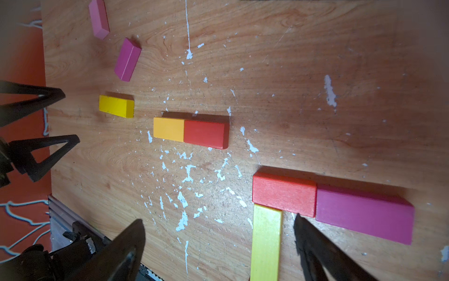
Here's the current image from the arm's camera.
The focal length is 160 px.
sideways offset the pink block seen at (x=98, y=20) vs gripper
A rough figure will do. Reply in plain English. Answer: Seen from the wrist camera, the pink block seen at (x=98, y=20) is offset from the fingertips by 0.23 m left.
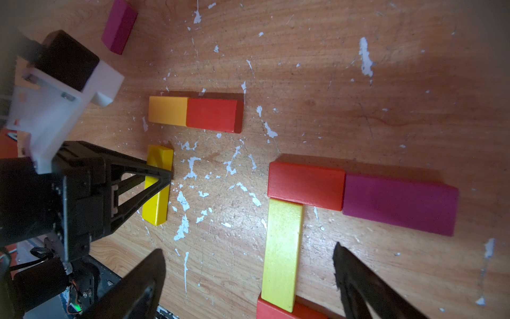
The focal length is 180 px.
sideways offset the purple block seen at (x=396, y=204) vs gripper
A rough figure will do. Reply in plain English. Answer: Seen from the wrist camera, the purple block seen at (x=396, y=204) is offset from the fingertips by 0.10 m right.
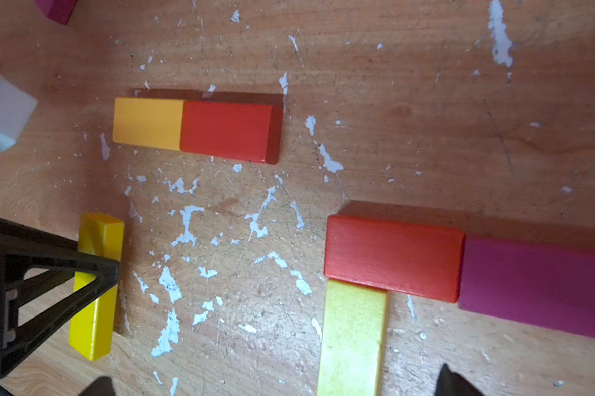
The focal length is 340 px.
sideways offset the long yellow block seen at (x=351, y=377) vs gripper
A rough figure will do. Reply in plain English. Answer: Seen from the wrist camera, the long yellow block seen at (x=351, y=377) is offset from the fingertips by 0.03 m right.
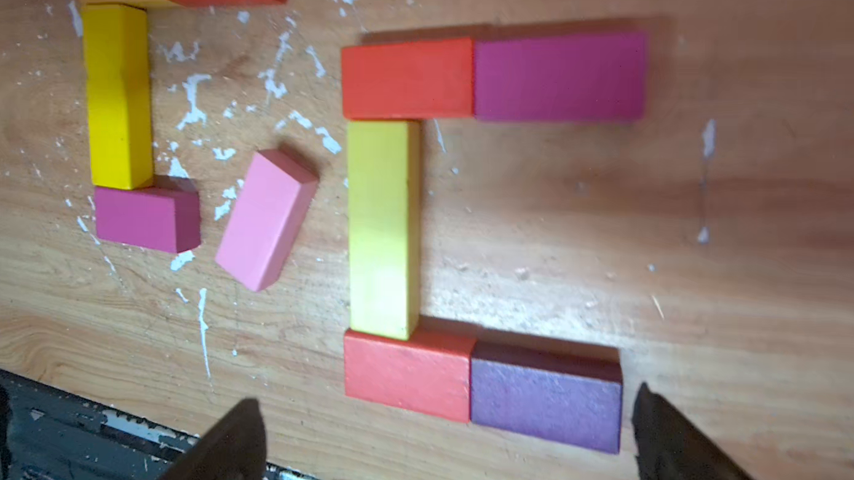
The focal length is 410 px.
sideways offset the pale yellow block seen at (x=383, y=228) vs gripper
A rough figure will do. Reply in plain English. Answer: Seen from the wrist camera, the pale yellow block seen at (x=383, y=228) is offset from the fingertips by 0.03 m left.
